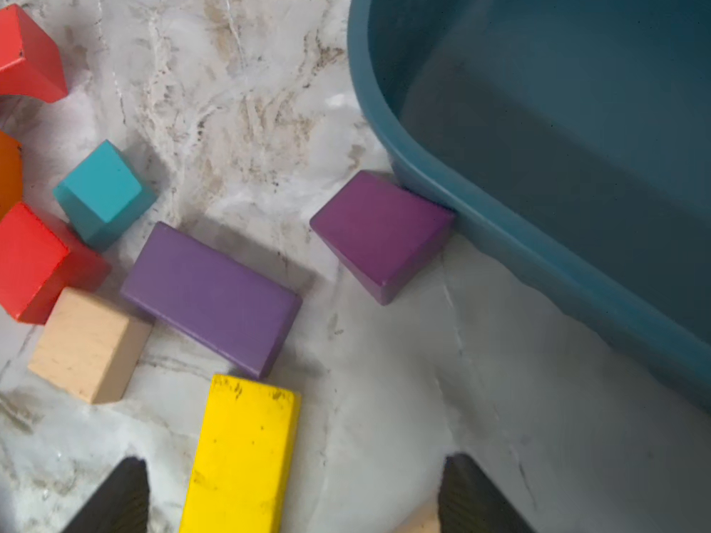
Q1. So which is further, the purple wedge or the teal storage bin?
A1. the purple wedge

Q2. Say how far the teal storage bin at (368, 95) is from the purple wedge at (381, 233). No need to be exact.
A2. around 4 cm

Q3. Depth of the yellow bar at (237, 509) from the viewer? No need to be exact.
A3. around 15 cm

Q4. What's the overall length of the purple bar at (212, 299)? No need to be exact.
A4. around 6 cm

